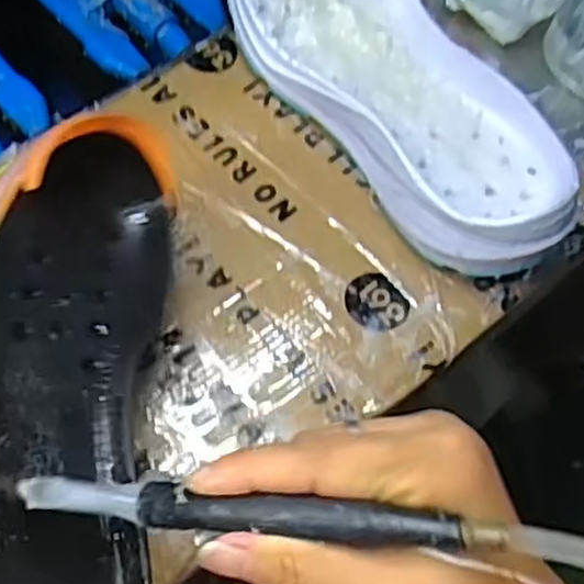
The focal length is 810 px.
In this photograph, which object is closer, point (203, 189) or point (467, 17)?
point (203, 189)

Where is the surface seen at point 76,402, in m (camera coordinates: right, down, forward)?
(-0.086, 0.044, 0.317)

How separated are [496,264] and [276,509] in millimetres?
220

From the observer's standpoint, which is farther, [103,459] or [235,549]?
[103,459]

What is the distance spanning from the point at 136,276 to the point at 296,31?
0.620 ft

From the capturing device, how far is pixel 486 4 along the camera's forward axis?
0.501 metres

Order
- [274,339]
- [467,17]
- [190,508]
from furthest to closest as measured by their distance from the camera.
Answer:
[467,17] > [274,339] > [190,508]

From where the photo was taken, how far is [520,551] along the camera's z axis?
0.213m

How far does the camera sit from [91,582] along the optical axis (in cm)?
28.3

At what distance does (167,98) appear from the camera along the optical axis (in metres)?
0.470

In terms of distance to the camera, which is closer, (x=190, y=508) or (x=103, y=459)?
(x=190, y=508)

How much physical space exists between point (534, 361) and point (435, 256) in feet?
3.081

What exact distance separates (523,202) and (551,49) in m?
0.130

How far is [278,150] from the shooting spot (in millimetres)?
463

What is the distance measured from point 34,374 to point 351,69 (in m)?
0.257

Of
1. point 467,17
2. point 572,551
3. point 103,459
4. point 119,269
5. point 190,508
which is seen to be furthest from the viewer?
point 467,17

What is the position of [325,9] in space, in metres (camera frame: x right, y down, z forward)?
(0.019, -0.162, 0.481)

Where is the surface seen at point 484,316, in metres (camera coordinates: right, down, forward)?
(0.099, 0.013, 0.427)

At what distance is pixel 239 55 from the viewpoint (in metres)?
0.489

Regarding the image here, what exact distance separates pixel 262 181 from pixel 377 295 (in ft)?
0.297

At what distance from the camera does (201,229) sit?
0.434 meters

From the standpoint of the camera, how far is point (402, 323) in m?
0.422

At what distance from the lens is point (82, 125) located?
36.4 centimetres
